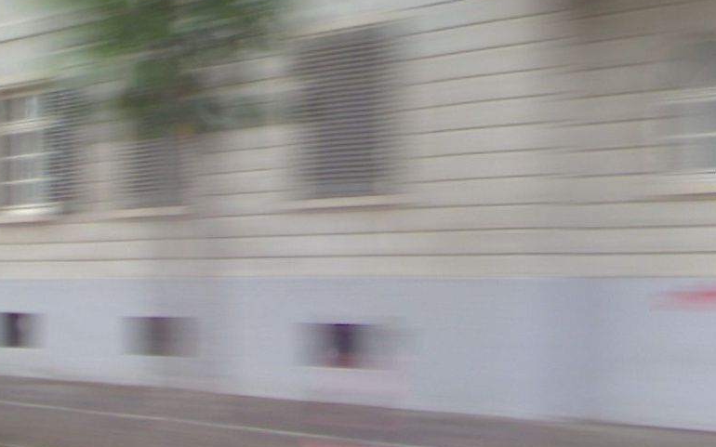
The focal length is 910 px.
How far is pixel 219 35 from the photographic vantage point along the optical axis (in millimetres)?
5563

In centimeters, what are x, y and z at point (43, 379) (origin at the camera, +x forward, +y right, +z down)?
(1140, -404, 192)

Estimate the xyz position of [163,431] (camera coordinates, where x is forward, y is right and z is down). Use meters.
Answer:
(8.12, -1.77, 1.81)

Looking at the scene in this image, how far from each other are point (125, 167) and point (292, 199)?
2483mm

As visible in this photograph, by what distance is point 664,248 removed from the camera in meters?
8.35

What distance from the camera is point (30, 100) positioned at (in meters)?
12.4

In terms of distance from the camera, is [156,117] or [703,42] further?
[703,42]

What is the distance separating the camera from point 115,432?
26.3ft

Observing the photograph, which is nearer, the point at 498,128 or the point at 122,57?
the point at 122,57

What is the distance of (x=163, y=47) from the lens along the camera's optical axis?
507 centimetres

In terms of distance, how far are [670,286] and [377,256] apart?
9.33 feet

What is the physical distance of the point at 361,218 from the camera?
31.4 feet

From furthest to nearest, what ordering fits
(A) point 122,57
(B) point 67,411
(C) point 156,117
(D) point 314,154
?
(D) point 314,154 > (B) point 67,411 > (C) point 156,117 > (A) point 122,57

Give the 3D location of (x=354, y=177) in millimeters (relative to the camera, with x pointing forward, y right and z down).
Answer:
(9599, -45, -459)

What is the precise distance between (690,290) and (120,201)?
21.8ft

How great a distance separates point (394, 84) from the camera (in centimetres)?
939

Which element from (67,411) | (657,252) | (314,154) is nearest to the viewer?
(657,252)

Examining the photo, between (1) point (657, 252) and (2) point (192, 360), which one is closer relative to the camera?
(2) point (192, 360)

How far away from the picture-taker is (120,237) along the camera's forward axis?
1119 centimetres

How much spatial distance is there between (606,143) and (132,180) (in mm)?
5737

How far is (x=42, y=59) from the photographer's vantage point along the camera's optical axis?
39.3ft

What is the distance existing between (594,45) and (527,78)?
26.5 inches

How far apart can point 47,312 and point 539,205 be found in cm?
661
